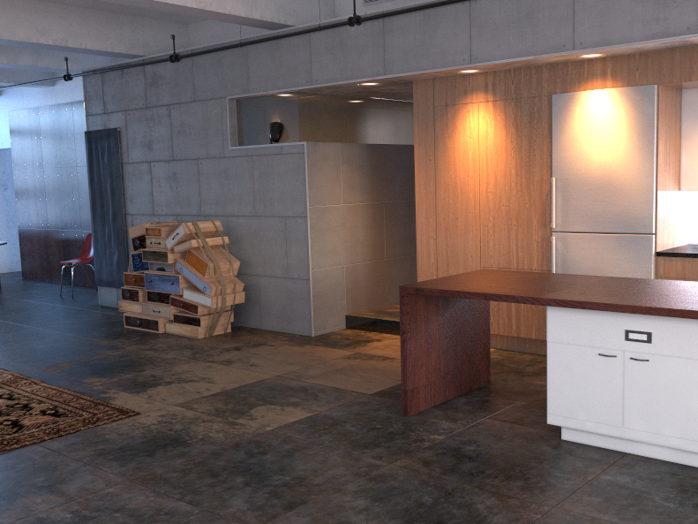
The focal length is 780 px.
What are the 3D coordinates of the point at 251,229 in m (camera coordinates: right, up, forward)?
(-1.13, 0.38, 9.24)

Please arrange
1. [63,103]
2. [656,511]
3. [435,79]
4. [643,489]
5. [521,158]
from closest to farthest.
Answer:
1. [656,511]
2. [643,489]
3. [521,158]
4. [435,79]
5. [63,103]

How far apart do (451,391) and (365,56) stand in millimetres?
3586

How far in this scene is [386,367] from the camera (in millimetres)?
7196

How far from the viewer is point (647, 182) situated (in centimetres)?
650

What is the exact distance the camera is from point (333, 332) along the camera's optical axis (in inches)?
351

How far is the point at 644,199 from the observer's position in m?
6.53

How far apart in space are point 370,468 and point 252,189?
5091mm

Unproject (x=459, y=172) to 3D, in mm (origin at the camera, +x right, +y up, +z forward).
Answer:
(1106, 893, 7810)

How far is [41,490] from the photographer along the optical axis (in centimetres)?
458

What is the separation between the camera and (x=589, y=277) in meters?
5.73

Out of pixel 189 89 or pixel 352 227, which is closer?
pixel 352 227

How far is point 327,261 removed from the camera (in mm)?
8872

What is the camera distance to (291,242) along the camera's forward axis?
882 centimetres

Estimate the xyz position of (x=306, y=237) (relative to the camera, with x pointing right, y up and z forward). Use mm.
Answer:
(-464, 271, 8655)

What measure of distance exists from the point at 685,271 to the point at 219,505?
4300 mm

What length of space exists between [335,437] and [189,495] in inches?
46.8

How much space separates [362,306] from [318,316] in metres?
0.75

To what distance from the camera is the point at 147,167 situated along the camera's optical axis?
10.5 meters

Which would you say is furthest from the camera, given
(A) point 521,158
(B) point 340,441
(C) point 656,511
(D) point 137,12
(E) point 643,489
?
(D) point 137,12

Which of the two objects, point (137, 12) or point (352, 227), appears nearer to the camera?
point (352, 227)

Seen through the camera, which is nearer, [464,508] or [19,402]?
[464,508]

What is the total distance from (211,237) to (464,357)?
409 cm
